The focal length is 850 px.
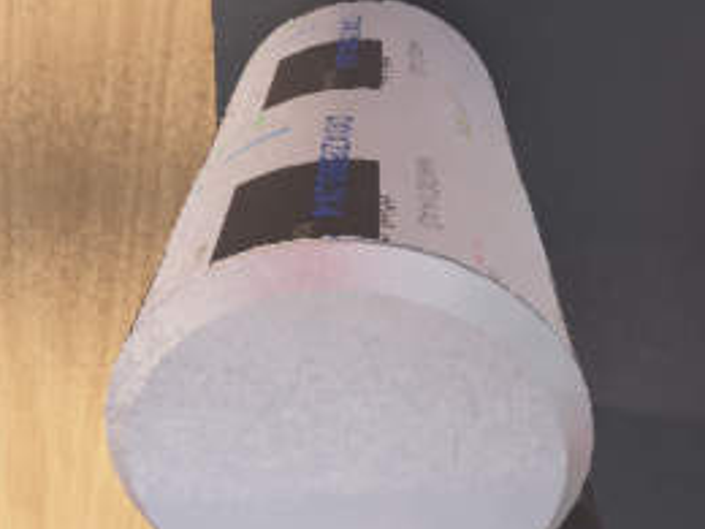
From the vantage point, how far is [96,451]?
28.0 centimetres

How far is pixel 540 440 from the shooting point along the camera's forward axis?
0.352 ft

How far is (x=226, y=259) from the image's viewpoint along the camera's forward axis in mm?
101

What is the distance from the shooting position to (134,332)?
106 millimetres

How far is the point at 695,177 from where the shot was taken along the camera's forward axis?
0.725 ft

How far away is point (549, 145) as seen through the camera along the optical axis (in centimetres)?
21.8

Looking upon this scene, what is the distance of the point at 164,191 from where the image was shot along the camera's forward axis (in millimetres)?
230
